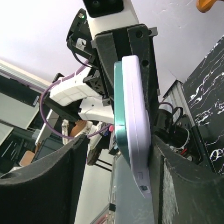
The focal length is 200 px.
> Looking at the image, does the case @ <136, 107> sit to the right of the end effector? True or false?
True.
